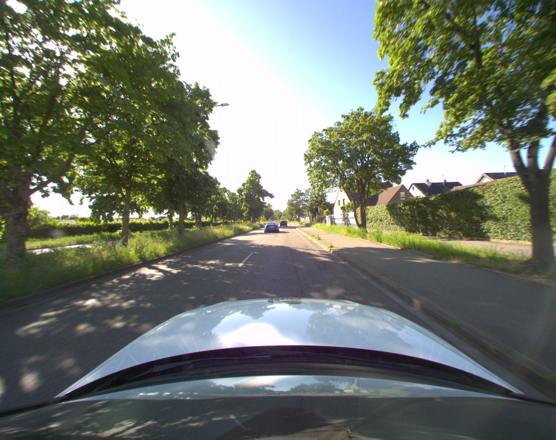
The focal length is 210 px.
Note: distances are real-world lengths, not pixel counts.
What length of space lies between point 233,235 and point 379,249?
16.0 meters

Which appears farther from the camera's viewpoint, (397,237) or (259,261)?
(397,237)

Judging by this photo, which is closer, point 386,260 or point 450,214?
point 386,260

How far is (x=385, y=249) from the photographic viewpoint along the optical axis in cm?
832

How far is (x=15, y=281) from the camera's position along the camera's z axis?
4222 mm

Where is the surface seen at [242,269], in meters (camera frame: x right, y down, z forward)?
(-1.26, 1.58, 6.62)

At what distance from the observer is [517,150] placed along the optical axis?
4.46 meters

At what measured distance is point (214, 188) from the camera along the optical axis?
47.4ft

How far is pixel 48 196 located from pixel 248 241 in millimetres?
17936

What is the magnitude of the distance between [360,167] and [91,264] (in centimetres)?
1338

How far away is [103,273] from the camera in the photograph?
621cm

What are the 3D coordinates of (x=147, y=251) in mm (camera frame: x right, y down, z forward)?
(-5414, 1318, 8391)

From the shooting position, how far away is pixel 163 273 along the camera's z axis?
642 centimetres

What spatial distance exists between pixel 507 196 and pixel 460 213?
2249 millimetres

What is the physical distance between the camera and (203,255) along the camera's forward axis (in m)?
9.65

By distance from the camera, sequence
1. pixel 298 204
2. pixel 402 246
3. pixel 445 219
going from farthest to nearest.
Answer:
1. pixel 298 204
2. pixel 445 219
3. pixel 402 246

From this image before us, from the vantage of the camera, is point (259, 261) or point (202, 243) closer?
point (259, 261)

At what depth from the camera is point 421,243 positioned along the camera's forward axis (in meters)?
7.81

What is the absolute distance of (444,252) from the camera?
6467 mm

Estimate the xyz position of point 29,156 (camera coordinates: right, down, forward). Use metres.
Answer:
(-6.71, -1.63, 5.53)

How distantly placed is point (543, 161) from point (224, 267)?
8.10m

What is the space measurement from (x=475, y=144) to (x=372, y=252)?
14.7ft

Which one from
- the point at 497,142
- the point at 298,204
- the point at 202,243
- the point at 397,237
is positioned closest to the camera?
the point at 497,142
